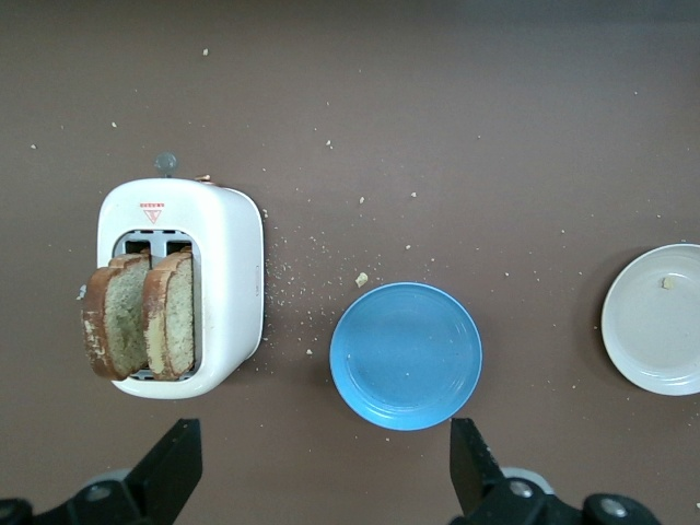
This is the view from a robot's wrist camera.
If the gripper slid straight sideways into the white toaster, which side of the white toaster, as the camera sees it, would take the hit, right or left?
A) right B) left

A) right

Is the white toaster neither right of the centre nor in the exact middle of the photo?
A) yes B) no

A) yes

